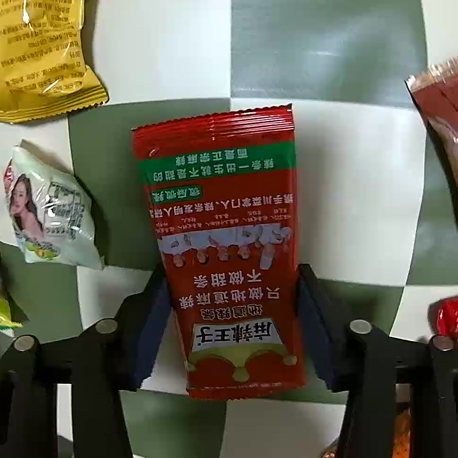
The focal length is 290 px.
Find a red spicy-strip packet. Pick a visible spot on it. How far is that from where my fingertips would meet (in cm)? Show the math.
Where the fingertips would meet: at (234, 274), depth ~ 12.9 cm
Red spicy-strip packet: at (225, 215), depth ~ 9.5 cm
Forward = object depth - fingertip depth = 9.5 - 12.9 = -3.4 cm
Right of the fingertips ~ -0.3 cm
Down from the fingertips ~ -3.0 cm
Distance = sqrt(forward**2 + right**2 + down**2) = sqrt((-3.4)**2 + (-0.3)**2 + (-3.0)**2) = 4.5 cm
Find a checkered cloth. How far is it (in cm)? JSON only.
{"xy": [320, 17], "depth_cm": 9.2}
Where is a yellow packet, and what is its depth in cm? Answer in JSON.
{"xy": [32, 36], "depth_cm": 8.8}
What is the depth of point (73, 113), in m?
0.115
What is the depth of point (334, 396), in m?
0.122
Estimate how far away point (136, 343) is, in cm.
7.1
